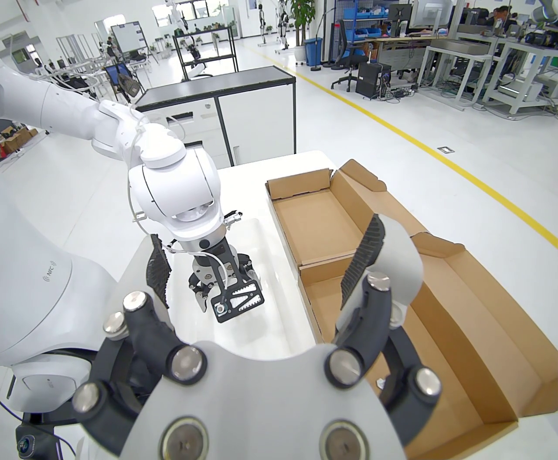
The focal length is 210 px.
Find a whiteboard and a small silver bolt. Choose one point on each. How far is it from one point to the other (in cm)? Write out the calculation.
Whiteboard: at (128, 34), depth ≈ 408.5 cm
Small silver bolt: at (86, 397), depth ≈ 5.4 cm
Offset across the image ≈ 481.0 cm
Depth offset = 408.5 - 5.4 = 403.1 cm
Distance = √(offset across the image² + depth offset²) = √(481.0² + 403.1²) = 627.6 cm
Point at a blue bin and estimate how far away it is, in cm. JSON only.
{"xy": [312, 55], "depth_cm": 449.6}
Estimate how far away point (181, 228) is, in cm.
29.8
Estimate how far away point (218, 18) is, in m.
4.723
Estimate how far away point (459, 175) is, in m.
1.706
